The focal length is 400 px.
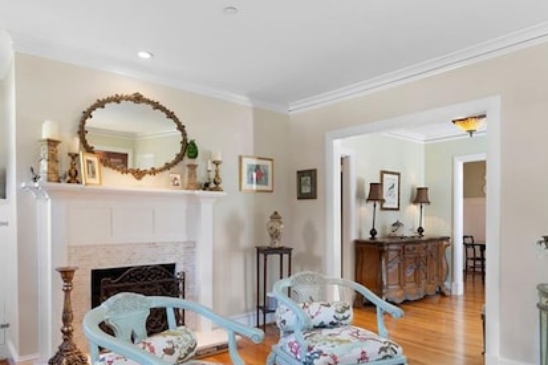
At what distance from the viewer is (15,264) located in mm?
3000

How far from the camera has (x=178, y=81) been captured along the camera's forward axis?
3.93 metres

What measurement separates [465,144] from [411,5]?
428 centimetres

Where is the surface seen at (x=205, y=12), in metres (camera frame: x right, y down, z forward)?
(-0.45, -1.08, 2.70)

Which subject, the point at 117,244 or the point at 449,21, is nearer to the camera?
the point at 449,21

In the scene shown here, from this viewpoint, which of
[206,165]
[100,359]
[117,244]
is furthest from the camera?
[206,165]

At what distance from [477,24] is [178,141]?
8.56ft

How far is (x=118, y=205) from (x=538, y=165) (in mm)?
3266

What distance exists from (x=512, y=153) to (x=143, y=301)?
2772mm

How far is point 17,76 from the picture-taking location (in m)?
3.05

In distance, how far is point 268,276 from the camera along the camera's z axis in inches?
179

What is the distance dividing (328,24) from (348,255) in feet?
11.1

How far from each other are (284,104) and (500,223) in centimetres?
268

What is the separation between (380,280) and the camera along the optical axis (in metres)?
5.19

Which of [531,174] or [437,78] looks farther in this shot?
[437,78]

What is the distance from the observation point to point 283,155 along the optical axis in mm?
4830

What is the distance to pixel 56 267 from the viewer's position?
2958mm

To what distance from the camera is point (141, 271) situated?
349 cm

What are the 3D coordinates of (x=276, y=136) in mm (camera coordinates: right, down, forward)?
(26, -530, 4797)

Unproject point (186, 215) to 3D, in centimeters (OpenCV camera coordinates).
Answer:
(-86, 33, 390)

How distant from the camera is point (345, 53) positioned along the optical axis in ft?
11.1

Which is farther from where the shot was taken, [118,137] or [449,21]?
[118,137]

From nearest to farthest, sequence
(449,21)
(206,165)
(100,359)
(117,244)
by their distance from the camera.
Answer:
(100,359)
(449,21)
(117,244)
(206,165)
